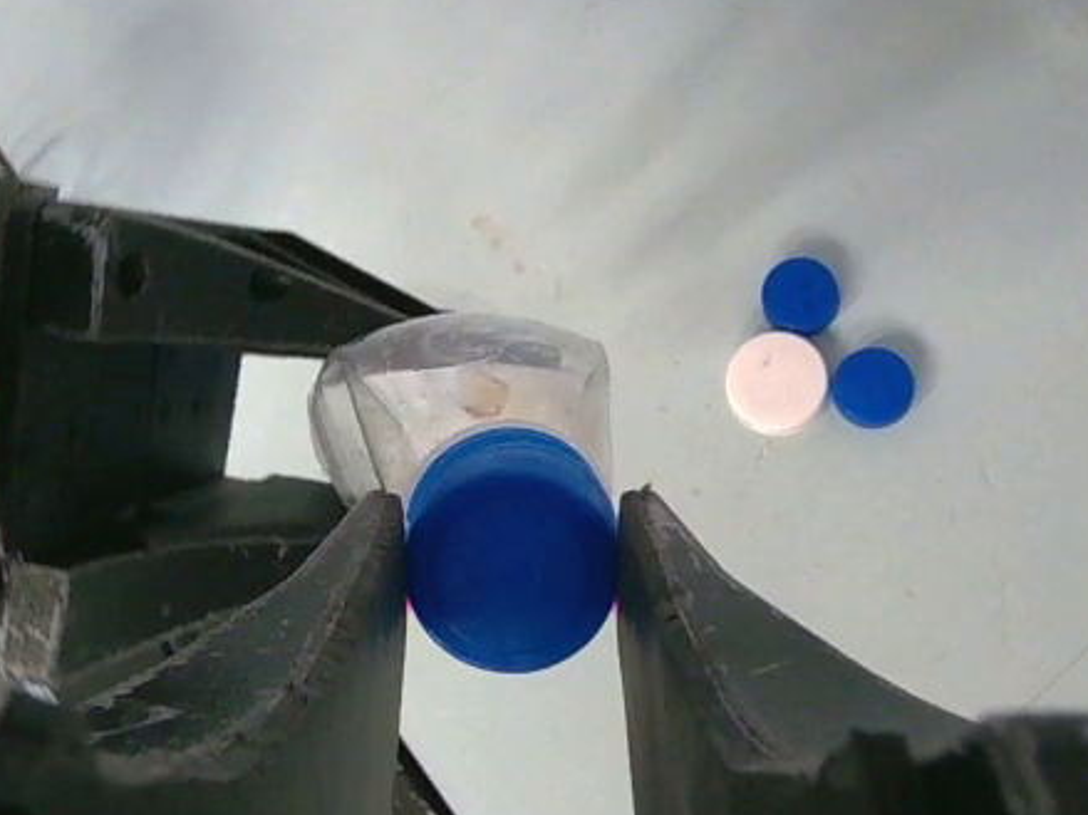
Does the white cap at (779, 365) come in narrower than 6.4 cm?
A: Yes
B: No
A
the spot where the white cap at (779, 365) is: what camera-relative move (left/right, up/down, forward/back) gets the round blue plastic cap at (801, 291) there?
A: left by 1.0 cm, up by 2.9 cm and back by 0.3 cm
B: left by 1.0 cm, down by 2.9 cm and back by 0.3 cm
B
